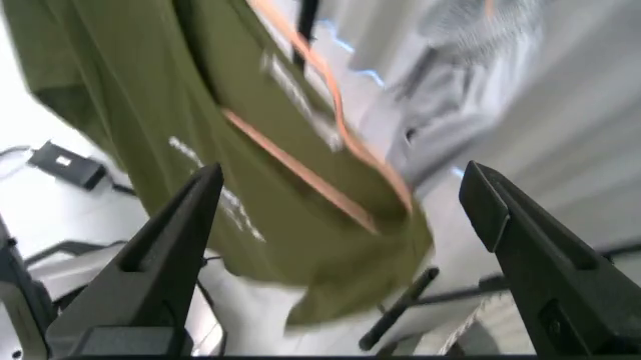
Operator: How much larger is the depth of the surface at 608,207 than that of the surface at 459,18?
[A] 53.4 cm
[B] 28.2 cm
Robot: A
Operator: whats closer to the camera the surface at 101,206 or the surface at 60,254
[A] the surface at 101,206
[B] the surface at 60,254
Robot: B
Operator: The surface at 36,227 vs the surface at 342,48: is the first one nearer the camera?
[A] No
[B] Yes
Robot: B
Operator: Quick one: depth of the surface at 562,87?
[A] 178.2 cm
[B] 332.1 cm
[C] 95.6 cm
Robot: C
